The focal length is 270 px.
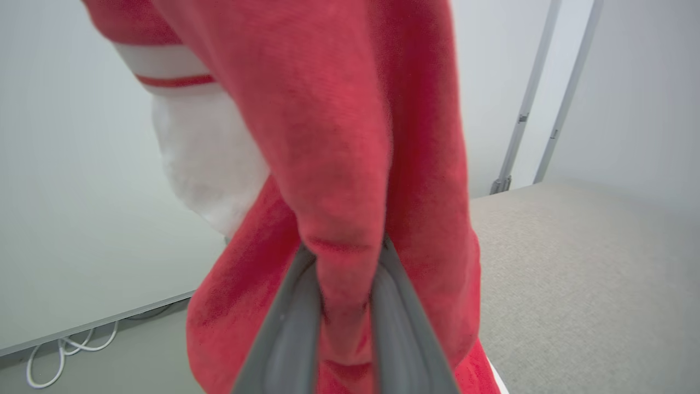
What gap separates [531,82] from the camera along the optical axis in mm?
952

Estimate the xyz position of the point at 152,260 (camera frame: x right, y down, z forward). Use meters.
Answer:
(-0.480, 0.160, 0.646)

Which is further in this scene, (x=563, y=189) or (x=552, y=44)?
(x=552, y=44)

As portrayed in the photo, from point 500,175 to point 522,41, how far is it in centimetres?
51.9

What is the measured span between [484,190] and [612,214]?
0.540m

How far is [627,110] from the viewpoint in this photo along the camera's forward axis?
74.5cm

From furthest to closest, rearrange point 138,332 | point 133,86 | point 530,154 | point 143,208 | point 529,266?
point 530,154 > point 138,332 > point 143,208 > point 133,86 > point 529,266

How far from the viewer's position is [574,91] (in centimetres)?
86.1

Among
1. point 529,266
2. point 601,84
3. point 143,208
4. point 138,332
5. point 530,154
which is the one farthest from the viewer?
point 530,154

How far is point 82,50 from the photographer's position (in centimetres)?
43.5

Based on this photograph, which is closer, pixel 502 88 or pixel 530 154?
pixel 502 88

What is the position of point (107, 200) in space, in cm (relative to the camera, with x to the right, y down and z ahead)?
(-50.6, 1.1, 54.8)

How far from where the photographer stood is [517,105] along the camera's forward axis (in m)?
0.983

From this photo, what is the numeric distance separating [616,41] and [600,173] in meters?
0.399

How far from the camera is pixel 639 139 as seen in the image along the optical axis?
732mm

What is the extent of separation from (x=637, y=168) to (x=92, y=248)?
145.5 centimetres

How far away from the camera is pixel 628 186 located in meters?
0.781

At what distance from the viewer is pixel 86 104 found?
46.8cm

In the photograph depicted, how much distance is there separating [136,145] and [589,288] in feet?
2.797

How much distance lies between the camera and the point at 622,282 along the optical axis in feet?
1.347

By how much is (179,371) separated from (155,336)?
14.4 centimetres

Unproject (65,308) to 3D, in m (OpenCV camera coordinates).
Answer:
(-0.661, 0.267, 0.589)

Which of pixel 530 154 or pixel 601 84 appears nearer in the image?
pixel 601 84
